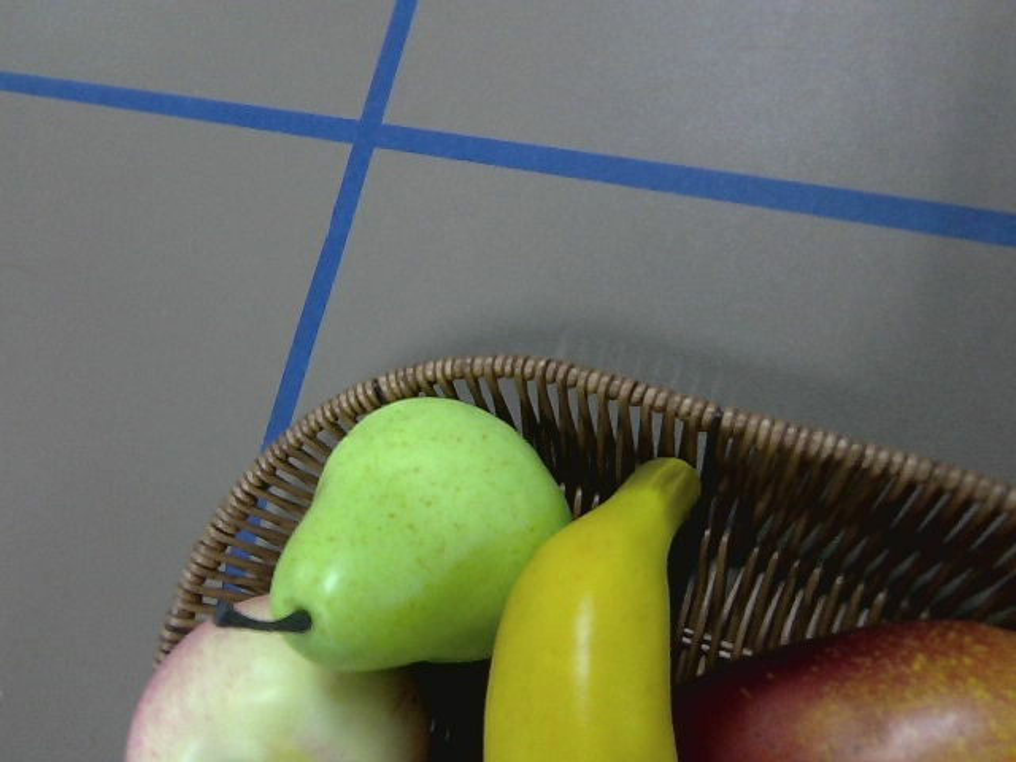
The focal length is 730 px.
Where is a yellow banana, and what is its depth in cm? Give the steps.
Location: (580, 665)
Endpoints: (506, 603), (669, 617)
Span in pixels = √((669 − 506)² + (617 − 603)²) = 164 px
Real span ≈ 3.7 cm
Distance from the camera = focal length × real span ÷ span in pixels = 730 × 3.7 ÷ 164 = 16.5 cm
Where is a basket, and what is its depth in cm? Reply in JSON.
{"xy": [819, 532], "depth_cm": 20.3}
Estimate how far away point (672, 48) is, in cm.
25.5
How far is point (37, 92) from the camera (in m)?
0.361
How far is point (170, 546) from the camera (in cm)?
29.7
